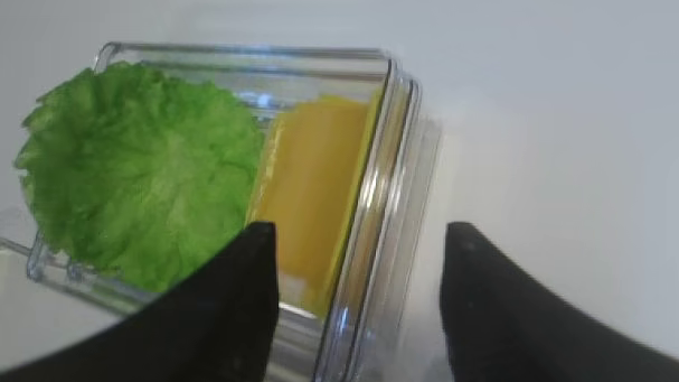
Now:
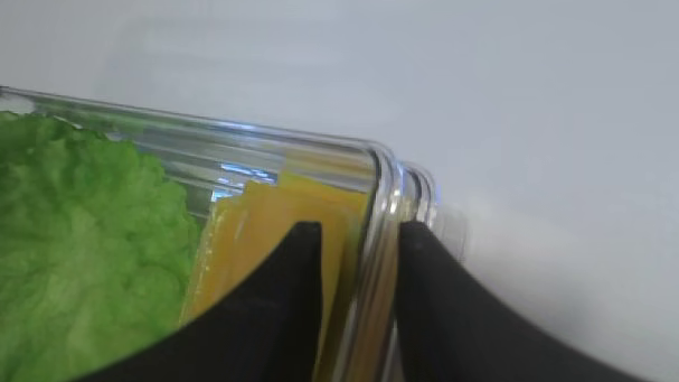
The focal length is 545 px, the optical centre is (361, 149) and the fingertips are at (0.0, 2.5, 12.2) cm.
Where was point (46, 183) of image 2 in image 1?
[148, 114]
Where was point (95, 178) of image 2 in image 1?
[183, 110]
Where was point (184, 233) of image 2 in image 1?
[251, 141]
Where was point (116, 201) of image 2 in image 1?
[201, 123]
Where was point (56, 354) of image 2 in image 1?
[159, 229]
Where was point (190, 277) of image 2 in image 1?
[258, 170]
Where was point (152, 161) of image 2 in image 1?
[227, 95]
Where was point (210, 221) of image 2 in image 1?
[272, 129]
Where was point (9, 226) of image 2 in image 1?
[124, 142]
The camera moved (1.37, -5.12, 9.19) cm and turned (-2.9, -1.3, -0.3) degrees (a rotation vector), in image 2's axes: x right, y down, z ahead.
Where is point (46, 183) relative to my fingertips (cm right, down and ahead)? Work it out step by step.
Same point in image 1: (148, 114)
Lens distortion: small
Corrected for the turn = (148, 114) rotated by (2.9, 1.3, 0.3) degrees = (161, 86)
Shift in x = 161 - 46 = 115 px
Pixels from centre = 161 - 361 = -200 px
Depth = (focal length * move right - pixels from centre * move ahead) / shift = (545 * 1.37 - (-200) * 9.19) / 115 = (746.65 - (-1838)) / 115 = 2584.65 / 115 = 22.5 cm
Right of the camera: about -12.8 cm
Down from the camera: about 1.4 cm
From the fingertips = (right, down, depth) - fingertips = (-12.8, 1.4, 22.5) - (0.0, 2.5, 12.2) = (-12.8, -1.1, 10.3) cm
If I closed now, would that point be between the fingertips? no
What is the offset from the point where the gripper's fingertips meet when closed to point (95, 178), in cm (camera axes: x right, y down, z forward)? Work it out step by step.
Same point in image 1: (183, 110)
Lens distortion: small
Corrected for the turn = (183, 110) rotated by (2.9, 1.3, 0.3) degrees = (196, 82)
Shift in x = 196 - 95 = 101 px
Pixels from centre = 196 - 361 = -165 px
Depth = (focal length * move right - pixels from centre * move ahead) / shift = (545 * 1.37 - (-165) * 9.19) / 101 = (746.65 - (-1516.35)) / 101 = 2263 / 101 = 22.4 cm
Right of the camera = (x - centre x) * depth / focal length = (95 - 361) * 22.4 / 545 = -10.9 cm
Down from the camera = (y - centre y) * depth / focal length = (178 - 149) * 22.4 / 545 = 1.2 cm
From the fingertips = (right, down, depth) - fingertips = (-10.9, 1.2, 22.4) - (0.0, 2.5, 12.2) = (-10.9, -1.3, 10.2) cm
If I closed now, would that point be between the fingertips? no
